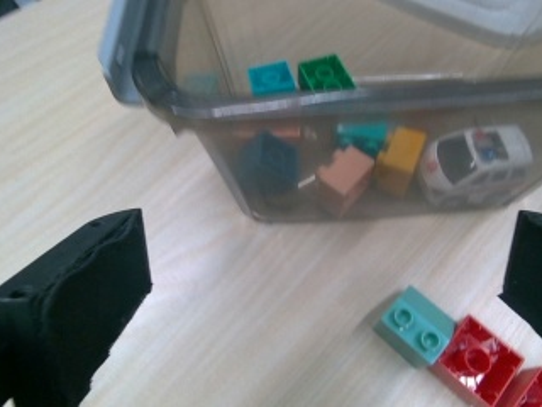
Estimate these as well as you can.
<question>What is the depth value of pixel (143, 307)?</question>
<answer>approx. 0.230 metres</answer>
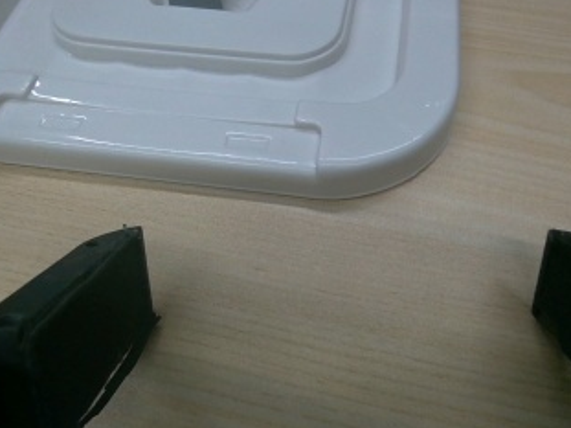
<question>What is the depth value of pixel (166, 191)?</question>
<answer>approx. 0.114 metres</answer>
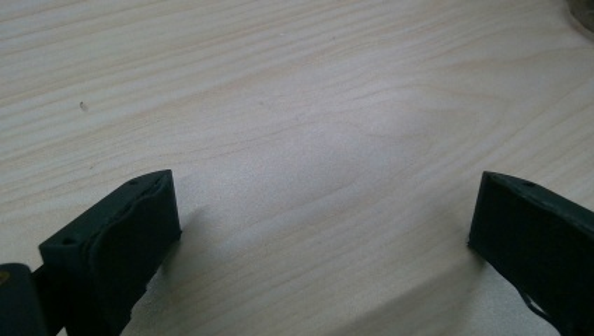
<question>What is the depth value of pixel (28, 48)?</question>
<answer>approx. 0.134 metres</answer>
